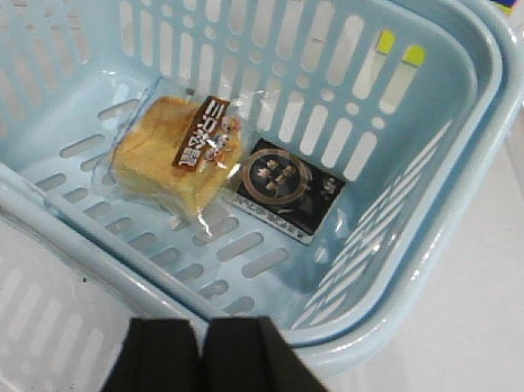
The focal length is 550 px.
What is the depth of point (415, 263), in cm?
21.4
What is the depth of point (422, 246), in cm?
21.8
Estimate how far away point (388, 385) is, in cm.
37.3
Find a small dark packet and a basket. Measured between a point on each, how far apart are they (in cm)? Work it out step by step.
Small dark packet: pixel (285, 192), depth ≈ 40.6 cm
Basket: pixel (5, 62), depth ≈ 39.1 cm
Difference across the image ≈ 21.9 cm
Depth difference = 40.6 - 39.1 = 1.5 cm
Total distance = sqrt(difference across the image^2 + depth difference^2) = sqrt(21.9^2 + 1.5^2) = 22.0 cm
